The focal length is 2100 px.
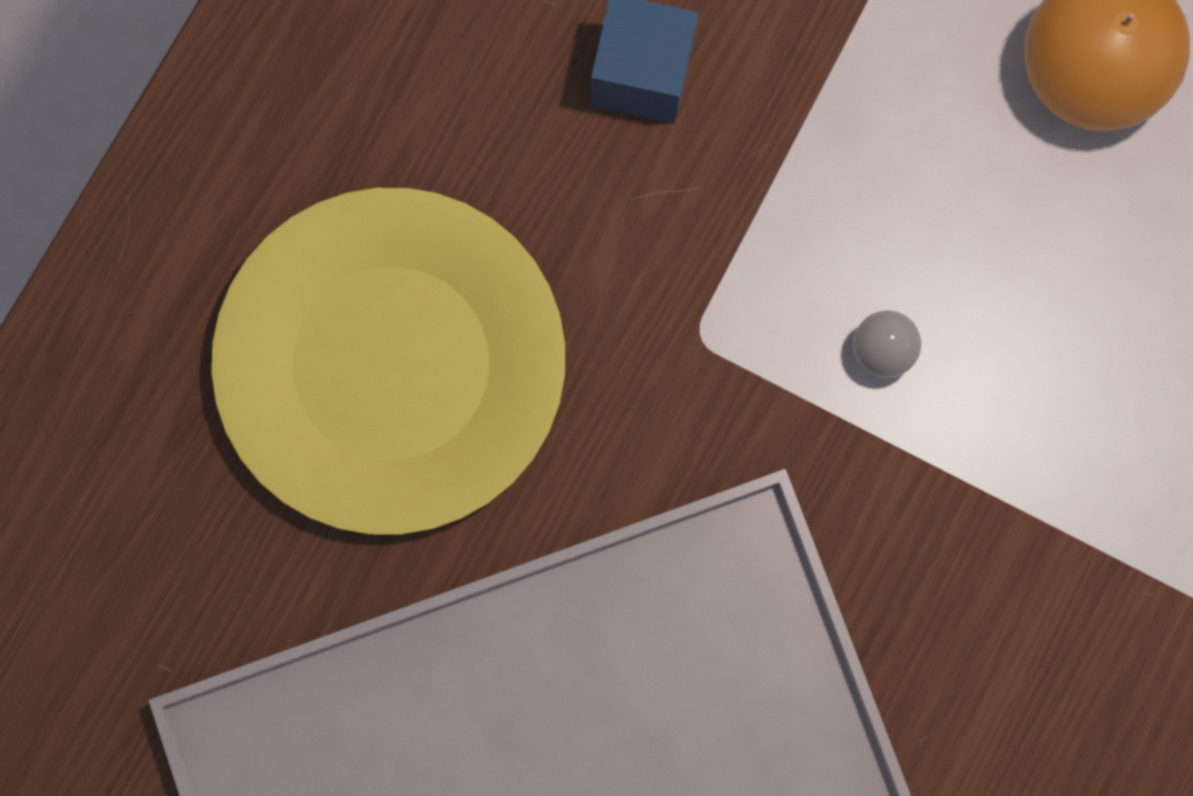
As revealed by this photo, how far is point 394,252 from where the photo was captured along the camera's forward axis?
3.192 feet

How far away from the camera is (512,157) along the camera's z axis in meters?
0.989

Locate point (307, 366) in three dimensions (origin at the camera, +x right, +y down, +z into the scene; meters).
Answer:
(-0.133, -0.014, 0.966)

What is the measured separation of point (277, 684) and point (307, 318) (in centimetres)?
16.8

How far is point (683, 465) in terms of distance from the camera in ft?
3.164

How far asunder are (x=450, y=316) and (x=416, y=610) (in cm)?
13.7

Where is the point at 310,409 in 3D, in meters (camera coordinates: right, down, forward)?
(-0.131, 0.005, 0.963)

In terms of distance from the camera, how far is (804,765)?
93.9cm

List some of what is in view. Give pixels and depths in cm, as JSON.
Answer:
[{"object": "ball", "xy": [887, 344], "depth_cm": 94.4}, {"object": "cube", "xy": [643, 59], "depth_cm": 95.5}]

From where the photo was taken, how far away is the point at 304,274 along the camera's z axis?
0.968 meters

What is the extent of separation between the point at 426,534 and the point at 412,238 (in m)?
0.137

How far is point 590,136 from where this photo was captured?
0.991 metres

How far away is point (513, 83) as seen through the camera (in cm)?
99.5

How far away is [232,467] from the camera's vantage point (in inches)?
37.88

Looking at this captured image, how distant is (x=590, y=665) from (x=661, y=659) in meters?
0.032
